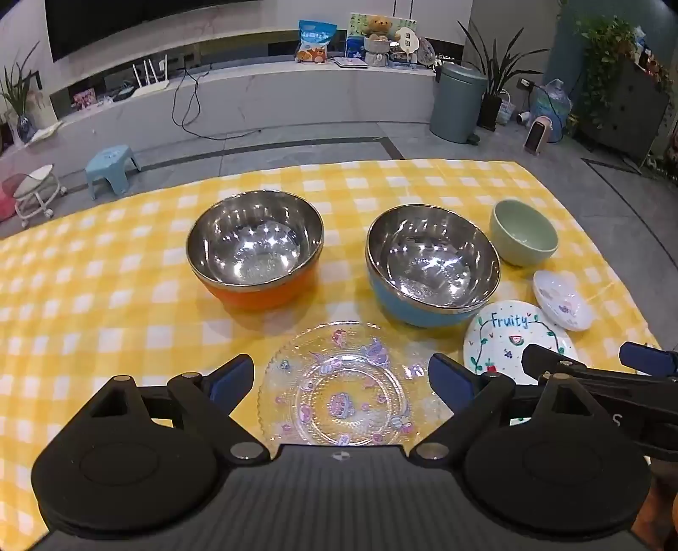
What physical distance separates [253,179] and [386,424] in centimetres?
38.4

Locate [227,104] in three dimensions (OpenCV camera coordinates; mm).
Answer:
(-550, -867, 1300)

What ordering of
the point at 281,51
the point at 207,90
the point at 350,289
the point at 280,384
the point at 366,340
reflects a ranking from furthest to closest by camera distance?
1. the point at 281,51
2. the point at 207,90
3. the point at 350,289
4. the point at 366,340
5. the point at 280,384

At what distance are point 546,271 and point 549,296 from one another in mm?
38

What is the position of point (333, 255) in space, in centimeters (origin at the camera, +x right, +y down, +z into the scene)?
(-0.8, -3.1, 36.0)

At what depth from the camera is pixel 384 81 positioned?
4.498ft

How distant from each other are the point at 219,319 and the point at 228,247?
7.2 centimetres

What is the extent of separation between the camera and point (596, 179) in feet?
4.971

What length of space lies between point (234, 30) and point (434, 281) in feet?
5.573

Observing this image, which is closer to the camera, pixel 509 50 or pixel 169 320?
pixel 169 320

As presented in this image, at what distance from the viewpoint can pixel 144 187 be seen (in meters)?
1.121

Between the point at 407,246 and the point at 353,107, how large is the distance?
1.450 m

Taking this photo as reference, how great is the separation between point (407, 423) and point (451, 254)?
0.170 meters

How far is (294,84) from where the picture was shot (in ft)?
4.287

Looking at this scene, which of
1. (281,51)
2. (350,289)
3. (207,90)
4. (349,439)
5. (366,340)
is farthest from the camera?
(281,51)

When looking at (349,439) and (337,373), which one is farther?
(337,373)

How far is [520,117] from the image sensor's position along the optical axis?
1.819m

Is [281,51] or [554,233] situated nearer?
[554,233]

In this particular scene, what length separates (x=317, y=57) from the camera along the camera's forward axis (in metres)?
1.350

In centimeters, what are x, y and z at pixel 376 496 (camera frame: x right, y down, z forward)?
(0.6, 3.7, 4.5)

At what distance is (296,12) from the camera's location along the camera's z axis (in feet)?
3.869

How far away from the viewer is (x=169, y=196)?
1.391ft

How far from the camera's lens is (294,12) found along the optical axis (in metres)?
1.180
